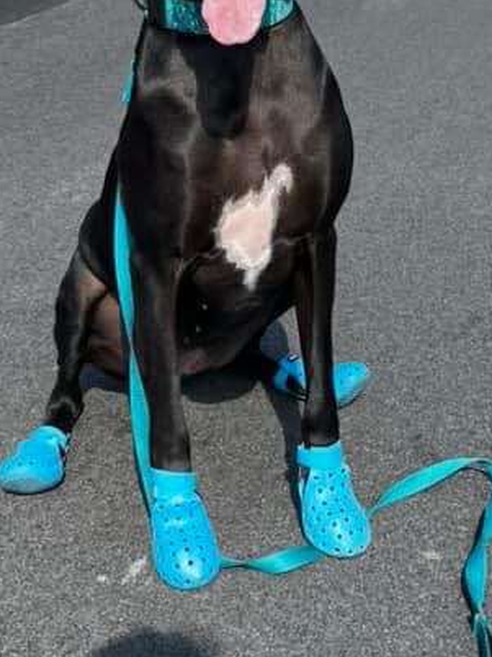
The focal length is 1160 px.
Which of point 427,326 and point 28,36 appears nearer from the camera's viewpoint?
point 427,326

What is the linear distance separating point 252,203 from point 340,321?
1.27m

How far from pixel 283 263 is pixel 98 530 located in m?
0.75

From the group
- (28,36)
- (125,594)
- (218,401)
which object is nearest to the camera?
(125,594)

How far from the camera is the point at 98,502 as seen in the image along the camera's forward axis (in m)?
2.81

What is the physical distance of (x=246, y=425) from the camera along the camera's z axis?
314 cm

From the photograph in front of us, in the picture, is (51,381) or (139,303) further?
(51,381)

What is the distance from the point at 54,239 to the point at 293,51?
2013 mm

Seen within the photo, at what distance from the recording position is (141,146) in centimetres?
249

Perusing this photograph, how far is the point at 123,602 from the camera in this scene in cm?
246

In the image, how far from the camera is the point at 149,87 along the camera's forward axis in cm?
248

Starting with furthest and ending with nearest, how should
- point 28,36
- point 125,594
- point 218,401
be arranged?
point 28,36 > point 218,401 > point 125,594

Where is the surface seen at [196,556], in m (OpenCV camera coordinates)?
(-0.10, 0.49, 2.49)

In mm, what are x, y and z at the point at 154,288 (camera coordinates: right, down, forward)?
(-201, -89, 2553)

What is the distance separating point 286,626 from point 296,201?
89 cm

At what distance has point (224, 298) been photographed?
2.69 meters

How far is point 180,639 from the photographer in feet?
7.74

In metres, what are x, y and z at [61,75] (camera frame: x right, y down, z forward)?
(-1.02, -1.39, 6.35)

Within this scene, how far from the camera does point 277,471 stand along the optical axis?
115 inches

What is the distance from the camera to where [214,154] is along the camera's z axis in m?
2.43

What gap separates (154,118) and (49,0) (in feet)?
19.6

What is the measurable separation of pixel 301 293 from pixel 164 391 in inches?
15.6

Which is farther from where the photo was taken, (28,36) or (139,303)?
(28,36)
